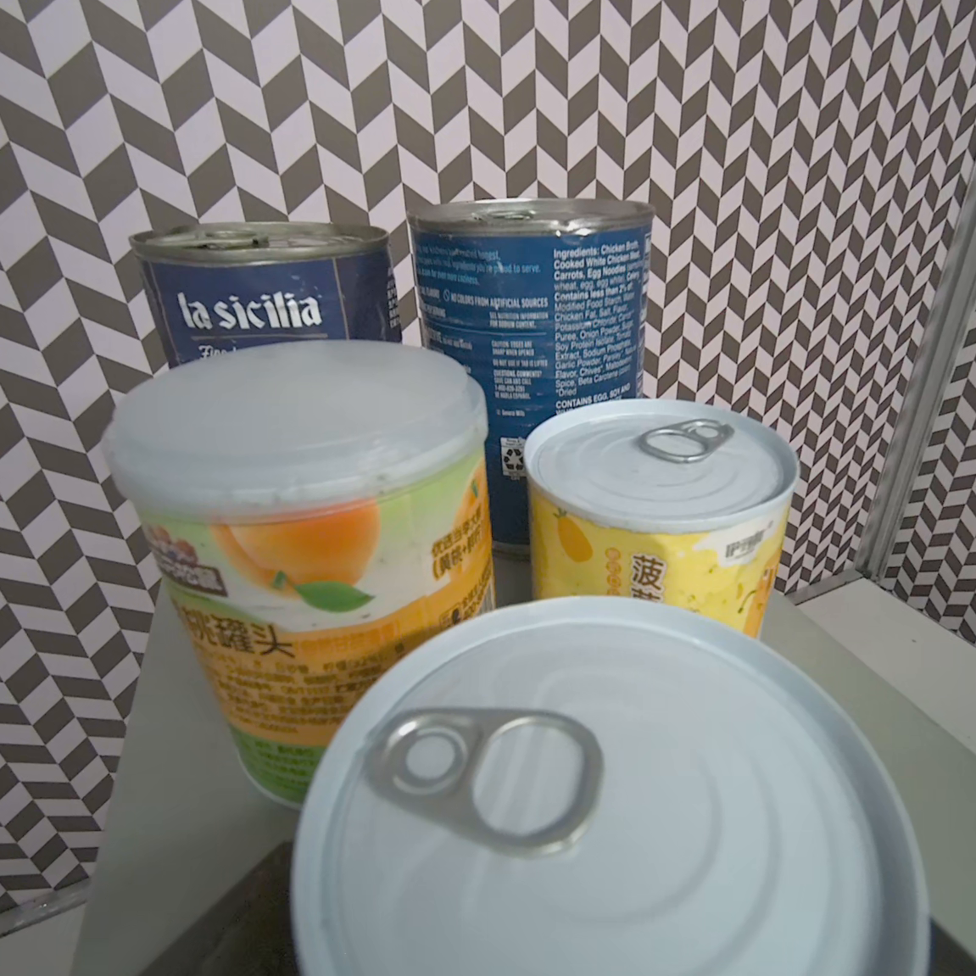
To aim the arm at the white-lidded can seen at (604, 813), jog it 0.8 cm right and 2.1 cm up.
Distance from the claw tips to the pineapple can seen at (660, 482) is estimated at 9.1 cm.
In camera coordinates, the white-lidded can seen at (604, 813) has a depth of 7.9 cm.
